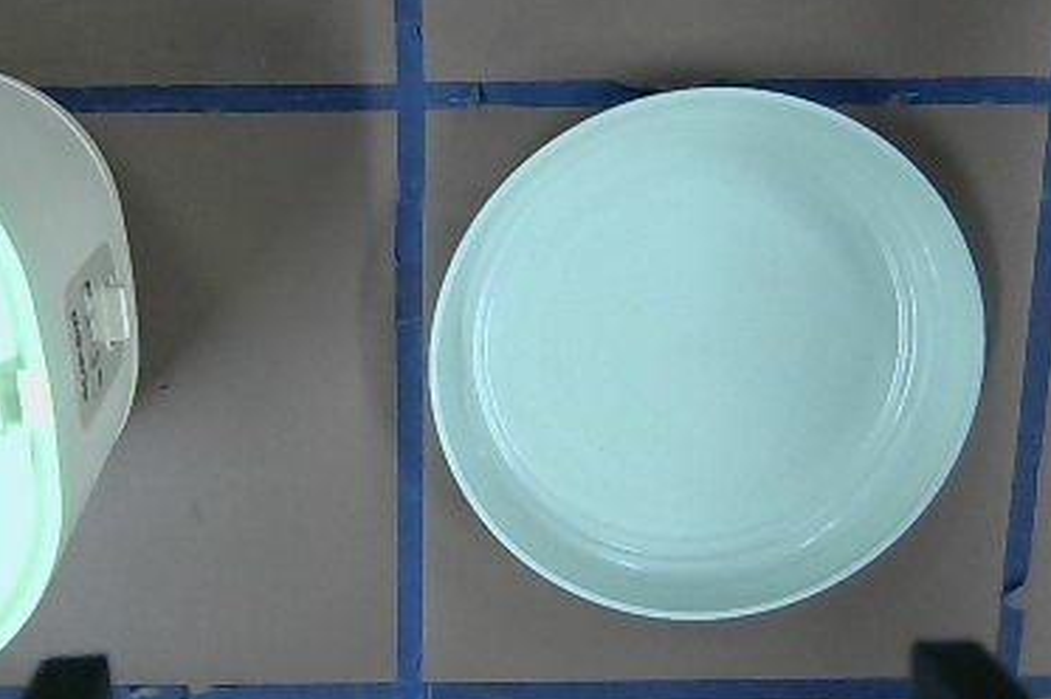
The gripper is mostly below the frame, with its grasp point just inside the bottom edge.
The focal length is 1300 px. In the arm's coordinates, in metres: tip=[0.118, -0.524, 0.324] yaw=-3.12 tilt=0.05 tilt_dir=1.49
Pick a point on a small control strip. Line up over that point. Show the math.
Small control strip: at (97, 325)
Going straight down, the gripper lands at: (445, 236)
Offset right in the picture ≈ -0.105 m
Offset up in the picture ≈ -0.008 m
Picture right, in the arm's axes = (cos(yaw), sin(yaw)) = (cos(-3.12), sin(-3.12)) = (-1.000, -0.022)
Picture up, in the arm's axes = (-sin(yaw), cos(yaw)) = (0.022, -1.000)
Move = offset right * picture right + offset up * picture up = -0.105 * (-1.000, -0.022) + (-0.008) * (0.022, -1.000) = (0.105, 0.010) m
New position = tip + move = (0.118, -0.524) + (0.105, 0.010) = (0.223, -0.514) m
Distance to move = sqrt(0.105^2 + 0.010^2) = 0.105 m
Lined up before the move (within 0.02 m)? 0.105 >= 0.02, so no
